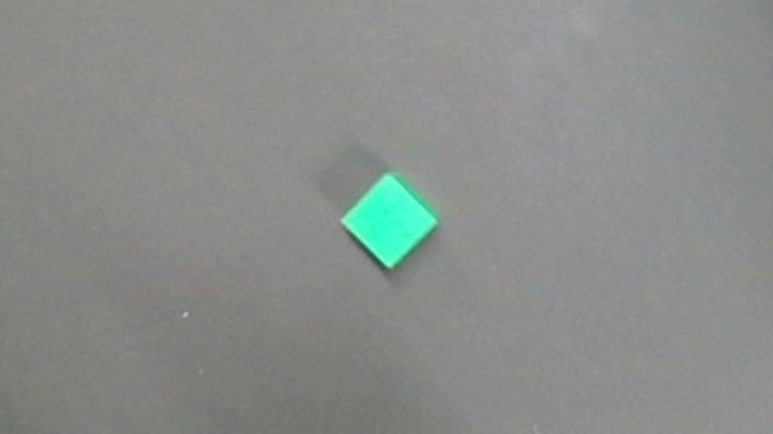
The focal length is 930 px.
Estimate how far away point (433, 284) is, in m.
0.516
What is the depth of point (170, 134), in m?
0.519
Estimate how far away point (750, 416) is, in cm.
51.0
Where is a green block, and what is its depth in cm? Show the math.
Position in the image: (387, 220)
Endpoints: (363, 246), (416, 194)
Span in pixels = sqrt((416 - 363)^2 + (246 - 194)^2) = 74 px
Real span: about 4.0 cm
Distance from the camera = focal length * real span / span in pixels = 930 * 4.0 / 74 = 50.3 cm
